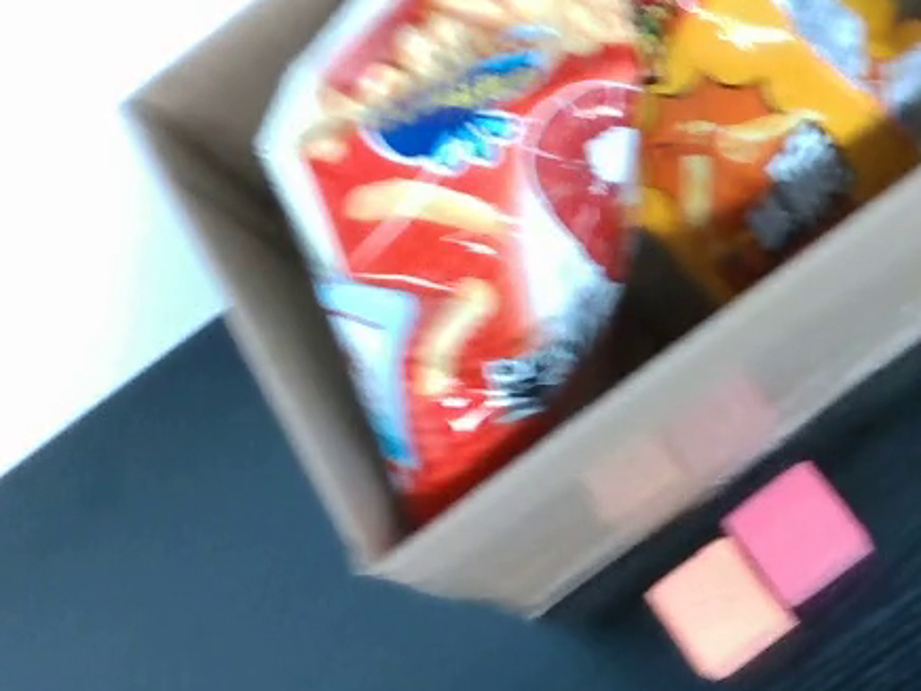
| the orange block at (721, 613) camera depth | 471 mm. |
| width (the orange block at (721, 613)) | 38 mm. |
